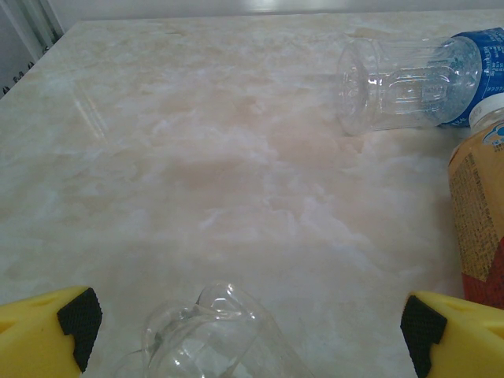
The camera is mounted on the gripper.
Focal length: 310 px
Tell me the gap between the fingertips and the white cap at (492, 102). (in cm) Digits only.
19.3

